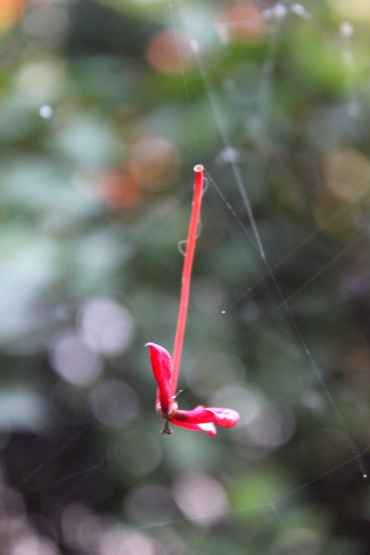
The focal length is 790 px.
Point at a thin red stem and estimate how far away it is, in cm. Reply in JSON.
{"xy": [187, 273], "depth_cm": 10.4}
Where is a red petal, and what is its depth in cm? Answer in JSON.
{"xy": [162, 374], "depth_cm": 10.6}
